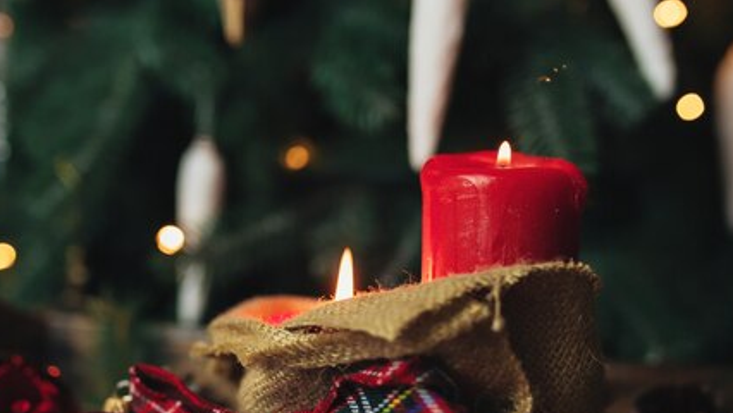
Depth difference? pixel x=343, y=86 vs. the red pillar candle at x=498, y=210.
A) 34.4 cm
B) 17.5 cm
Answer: A)
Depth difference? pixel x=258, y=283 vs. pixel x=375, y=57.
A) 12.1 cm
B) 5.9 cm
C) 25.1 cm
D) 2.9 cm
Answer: C)
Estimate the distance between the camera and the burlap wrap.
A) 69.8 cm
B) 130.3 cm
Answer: A)
